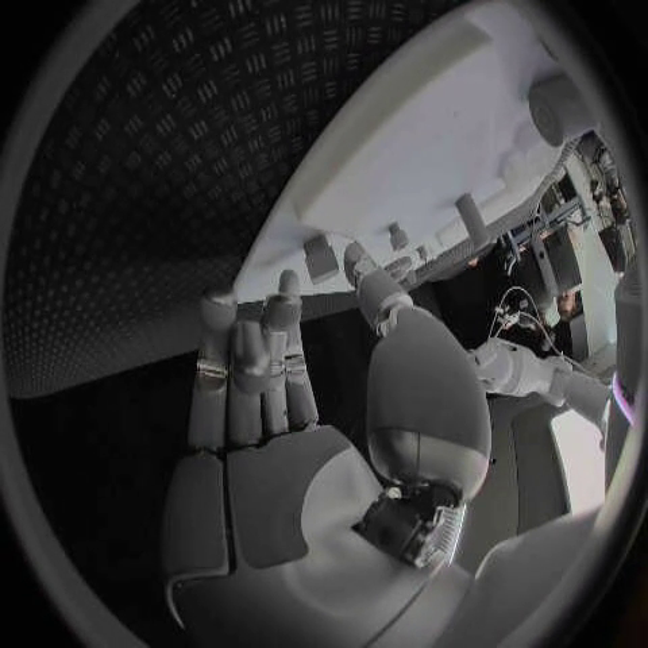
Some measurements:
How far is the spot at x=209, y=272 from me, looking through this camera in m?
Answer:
It's 0.115m away.
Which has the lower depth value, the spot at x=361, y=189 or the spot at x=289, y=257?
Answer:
The nearer one is the spot at x=361, y=189.
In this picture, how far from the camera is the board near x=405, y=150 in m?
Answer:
0.059m, roughly.
